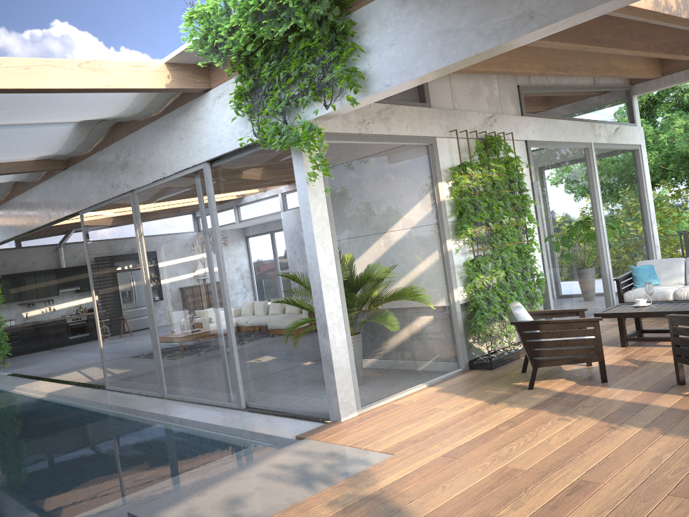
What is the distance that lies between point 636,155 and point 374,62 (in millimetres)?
7891

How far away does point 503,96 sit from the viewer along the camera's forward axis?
812 centimetres

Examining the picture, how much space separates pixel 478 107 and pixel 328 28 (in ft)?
10.8

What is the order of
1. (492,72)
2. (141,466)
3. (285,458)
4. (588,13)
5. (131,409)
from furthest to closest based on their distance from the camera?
1. (131,409)
2. (492,72)
3. (141,466)
4. (285,458)
5. (588,13)

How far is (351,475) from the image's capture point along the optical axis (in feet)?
14.0

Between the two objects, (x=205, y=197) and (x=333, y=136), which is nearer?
(x=333, y=136)

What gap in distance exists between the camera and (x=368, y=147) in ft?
20.6

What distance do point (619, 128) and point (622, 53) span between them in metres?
3.11

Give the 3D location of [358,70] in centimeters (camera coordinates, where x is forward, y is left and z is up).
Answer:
(499, -12, 151)

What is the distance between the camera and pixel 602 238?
969cm

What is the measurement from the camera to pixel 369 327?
19.9 feet

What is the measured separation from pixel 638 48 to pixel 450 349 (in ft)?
14.5

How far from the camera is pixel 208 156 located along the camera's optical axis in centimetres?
668

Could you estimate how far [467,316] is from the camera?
23.8 feet

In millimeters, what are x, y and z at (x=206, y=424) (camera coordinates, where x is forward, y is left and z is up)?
(6444, 1430, -1717)

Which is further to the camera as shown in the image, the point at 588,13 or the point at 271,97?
the point at 271,97

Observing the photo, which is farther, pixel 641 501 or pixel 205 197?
pixel 205 197

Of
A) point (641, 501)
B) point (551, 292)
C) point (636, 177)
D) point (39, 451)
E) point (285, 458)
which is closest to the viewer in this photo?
point (641, 501)

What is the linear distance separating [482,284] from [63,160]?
6.63m

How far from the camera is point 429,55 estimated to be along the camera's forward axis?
4481 mm

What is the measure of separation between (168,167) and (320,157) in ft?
9.27

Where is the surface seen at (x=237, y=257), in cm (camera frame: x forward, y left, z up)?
(668, 115, 2)

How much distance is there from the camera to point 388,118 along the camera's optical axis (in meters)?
6.45
